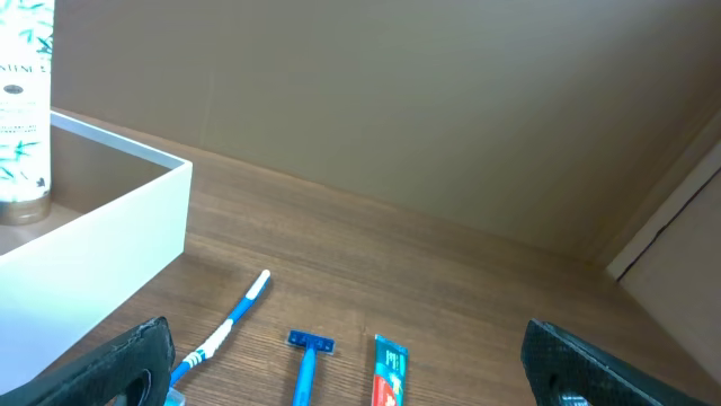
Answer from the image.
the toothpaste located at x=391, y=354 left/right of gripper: right
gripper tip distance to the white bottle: 383 millimeters
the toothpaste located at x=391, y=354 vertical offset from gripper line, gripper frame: down 188 millimeters
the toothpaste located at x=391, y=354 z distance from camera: 326 millimeters
